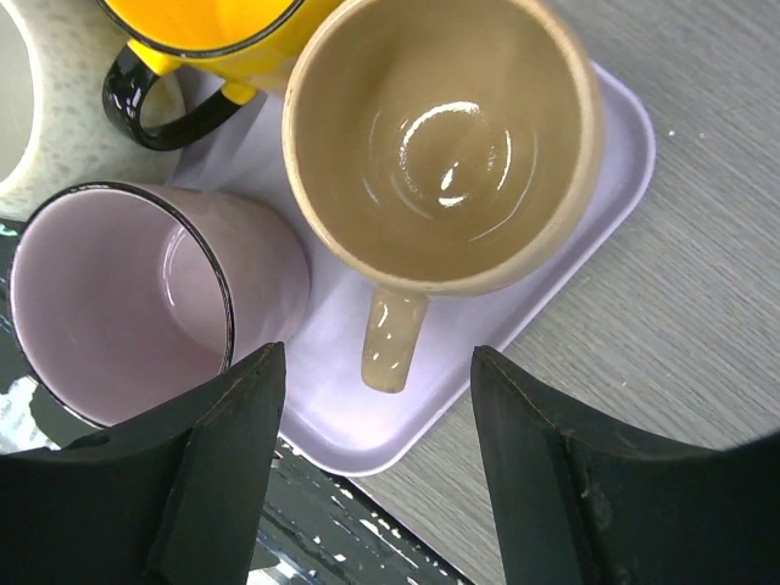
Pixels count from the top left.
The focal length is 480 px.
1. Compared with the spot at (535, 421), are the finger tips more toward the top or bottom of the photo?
Top.
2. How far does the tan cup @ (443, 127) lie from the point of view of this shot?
0.184 metres.
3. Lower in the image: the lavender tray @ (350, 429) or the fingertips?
The lavender tray @ (350, 429).
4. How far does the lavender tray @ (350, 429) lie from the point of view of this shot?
0.244 metres.
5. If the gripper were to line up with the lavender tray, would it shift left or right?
Left.
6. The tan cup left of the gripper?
No.
